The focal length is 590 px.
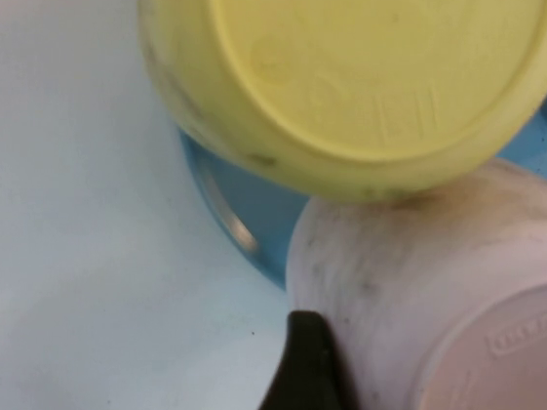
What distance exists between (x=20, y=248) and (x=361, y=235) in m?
0.174

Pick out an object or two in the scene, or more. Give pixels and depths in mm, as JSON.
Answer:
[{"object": "yellow cup", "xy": [369, 58], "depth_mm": 84}]

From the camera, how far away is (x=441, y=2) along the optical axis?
0.083 metres

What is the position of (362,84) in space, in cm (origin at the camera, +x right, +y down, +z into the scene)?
(1.3, -1.7, 8.5)

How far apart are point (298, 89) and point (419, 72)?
1.7 centimetres

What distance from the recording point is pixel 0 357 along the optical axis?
0.257 meters

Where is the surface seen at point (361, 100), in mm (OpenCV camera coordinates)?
(13, -15, 85)

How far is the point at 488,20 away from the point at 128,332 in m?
0.209

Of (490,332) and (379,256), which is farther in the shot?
(379,256)

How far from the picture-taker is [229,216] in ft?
0.776

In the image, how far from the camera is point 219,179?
23.1 cm

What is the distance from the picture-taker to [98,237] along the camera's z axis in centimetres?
24.3

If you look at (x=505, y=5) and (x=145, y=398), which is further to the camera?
(x=145, y=398)

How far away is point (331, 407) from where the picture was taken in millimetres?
79

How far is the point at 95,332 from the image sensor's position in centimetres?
25.3

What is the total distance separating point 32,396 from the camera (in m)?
0.260

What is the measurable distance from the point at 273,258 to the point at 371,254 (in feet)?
0.405

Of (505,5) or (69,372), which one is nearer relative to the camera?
(505,5)
